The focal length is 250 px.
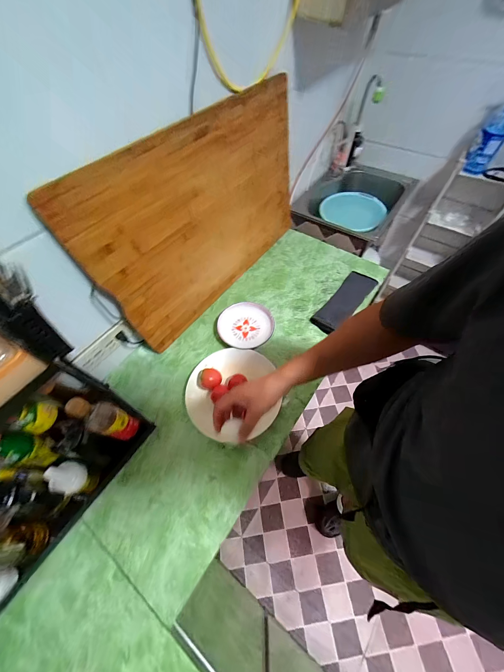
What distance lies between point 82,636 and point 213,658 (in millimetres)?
280

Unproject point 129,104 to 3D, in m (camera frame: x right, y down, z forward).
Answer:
(-0.373, -0.702, 0.745)

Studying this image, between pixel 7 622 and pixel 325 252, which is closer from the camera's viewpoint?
pixel 7 622

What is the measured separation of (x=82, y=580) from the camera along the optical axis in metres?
0.528

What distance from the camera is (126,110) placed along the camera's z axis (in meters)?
0.771

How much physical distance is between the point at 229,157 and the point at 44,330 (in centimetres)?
63.9

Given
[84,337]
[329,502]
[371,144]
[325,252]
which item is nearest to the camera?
[84,337]

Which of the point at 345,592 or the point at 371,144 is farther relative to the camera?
the point at 371,144

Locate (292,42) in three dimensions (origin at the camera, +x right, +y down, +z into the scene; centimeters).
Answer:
(12.9, -93.1, 77.8)

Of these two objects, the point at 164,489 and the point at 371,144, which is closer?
the point at 164,489

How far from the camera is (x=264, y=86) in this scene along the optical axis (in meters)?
0.673

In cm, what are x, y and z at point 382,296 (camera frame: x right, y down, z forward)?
(94.2, -28.7, 176.6)

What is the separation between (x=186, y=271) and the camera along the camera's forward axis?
0.733 m

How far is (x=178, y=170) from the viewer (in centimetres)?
57.6

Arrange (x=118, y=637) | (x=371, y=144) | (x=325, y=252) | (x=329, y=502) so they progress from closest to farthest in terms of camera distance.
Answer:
1. (x=118, y=637)
2. (x=325, y=252)
3. (x=329, y=502)
4. (x=371, y=144)

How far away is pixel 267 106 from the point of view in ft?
2.364

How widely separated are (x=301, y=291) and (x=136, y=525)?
84.2 cm

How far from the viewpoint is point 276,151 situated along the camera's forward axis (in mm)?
833

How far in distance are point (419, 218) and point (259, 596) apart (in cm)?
204.5

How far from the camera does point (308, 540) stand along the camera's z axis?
114.5 centimetres

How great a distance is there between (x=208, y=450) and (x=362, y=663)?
1.129 meters

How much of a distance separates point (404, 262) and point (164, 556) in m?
1.771

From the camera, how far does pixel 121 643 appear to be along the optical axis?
0.475 m
